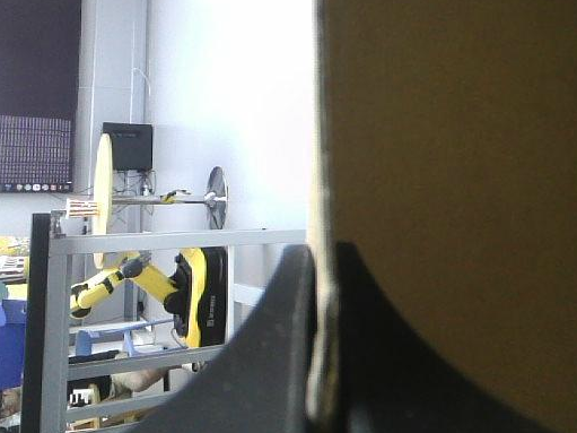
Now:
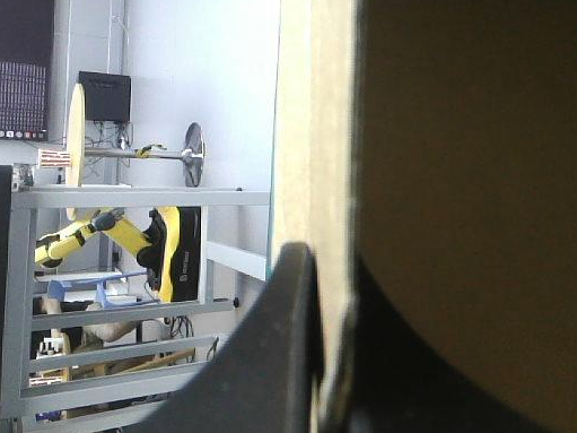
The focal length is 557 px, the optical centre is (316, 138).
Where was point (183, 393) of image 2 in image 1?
on the gripper
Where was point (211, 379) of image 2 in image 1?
on the gripper
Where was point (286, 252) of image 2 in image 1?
on the gripper
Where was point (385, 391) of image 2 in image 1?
on the gripper
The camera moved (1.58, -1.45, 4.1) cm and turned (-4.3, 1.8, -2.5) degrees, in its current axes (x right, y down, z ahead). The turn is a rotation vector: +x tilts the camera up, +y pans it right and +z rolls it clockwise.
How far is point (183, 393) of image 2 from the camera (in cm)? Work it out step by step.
In image 1: it moves with the camera, so can't triangulate
Estimated depth ≈ 6.8 cm
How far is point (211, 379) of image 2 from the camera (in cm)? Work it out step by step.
In image 1: it moves with the camera, so can't triangulate
Estimated depth ≈ 7.1 cm
